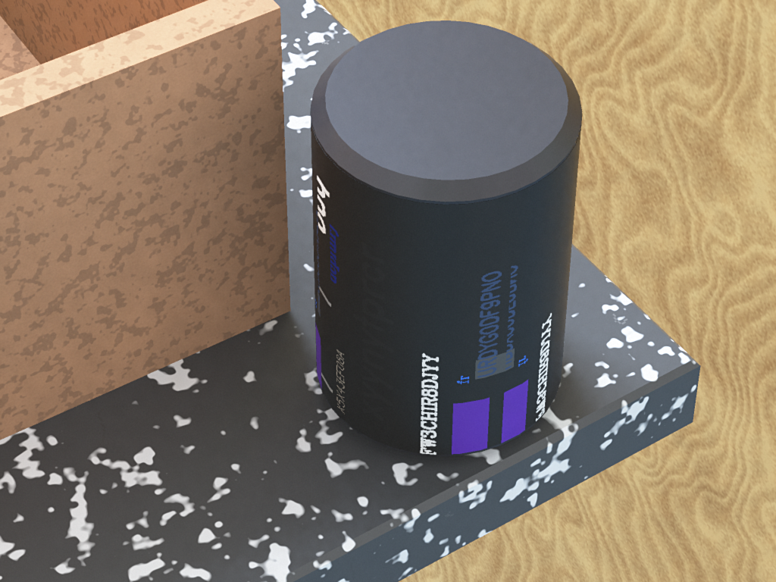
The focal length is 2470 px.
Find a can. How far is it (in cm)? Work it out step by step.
Location: (442, 234)
Opposite edges: (446, 20), (446, 455)
Apparent size = 455 - 20 = 435 px
Real size: about 12.6 cm
Depth = focal length * real size / apparent size = 2470 * 12.6 / 435 = 71.5 cm
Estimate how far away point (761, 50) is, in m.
1.111
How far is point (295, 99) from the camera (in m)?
0.838
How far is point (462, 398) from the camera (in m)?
0.703
